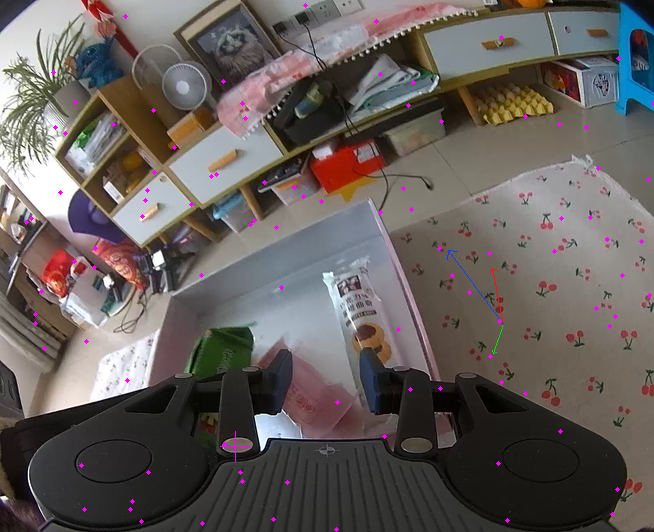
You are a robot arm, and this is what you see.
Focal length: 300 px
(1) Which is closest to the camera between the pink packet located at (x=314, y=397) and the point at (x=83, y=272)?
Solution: I'd say the pink packet located at (x=314, y=397).
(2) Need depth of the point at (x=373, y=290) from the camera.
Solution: Maybe 23cm.
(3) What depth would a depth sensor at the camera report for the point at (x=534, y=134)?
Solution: Estimated at 72cm.
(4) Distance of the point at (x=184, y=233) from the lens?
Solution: Around 117cm.
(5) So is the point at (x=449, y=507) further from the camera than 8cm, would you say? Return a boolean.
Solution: false
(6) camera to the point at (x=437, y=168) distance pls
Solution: 84cm from the camera.
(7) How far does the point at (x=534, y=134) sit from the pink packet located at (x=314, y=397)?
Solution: Roughly 101cm.
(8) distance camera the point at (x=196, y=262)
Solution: The depth is 122cm.
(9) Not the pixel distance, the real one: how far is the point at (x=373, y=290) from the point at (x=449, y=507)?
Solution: Roughly 20cm in a straight line.
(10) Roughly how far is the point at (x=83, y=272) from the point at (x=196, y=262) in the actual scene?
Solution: 84cm
